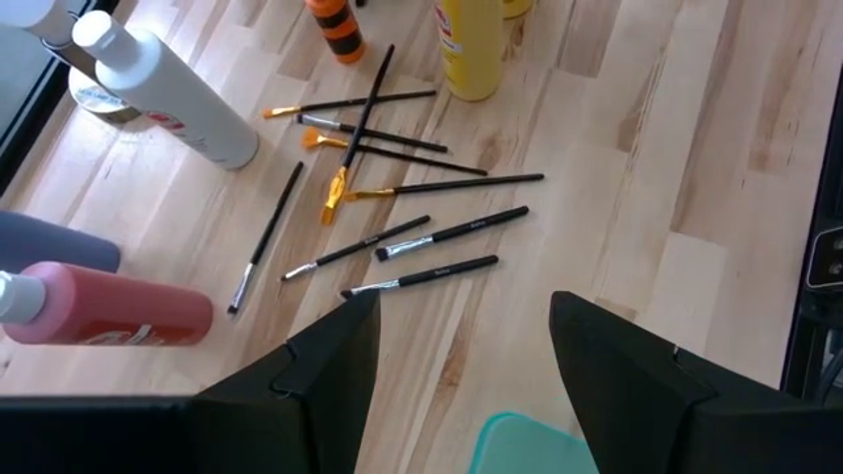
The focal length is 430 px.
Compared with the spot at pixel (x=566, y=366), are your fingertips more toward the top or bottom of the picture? top
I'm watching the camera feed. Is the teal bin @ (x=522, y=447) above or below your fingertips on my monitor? below
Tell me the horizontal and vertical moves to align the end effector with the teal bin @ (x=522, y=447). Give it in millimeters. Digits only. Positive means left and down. [-62, +195]
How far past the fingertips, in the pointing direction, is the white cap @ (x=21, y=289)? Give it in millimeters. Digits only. 112
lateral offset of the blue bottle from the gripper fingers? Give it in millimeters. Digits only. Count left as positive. +318
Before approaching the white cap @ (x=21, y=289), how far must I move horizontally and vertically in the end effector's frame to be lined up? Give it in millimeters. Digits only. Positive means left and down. [+232, +49]
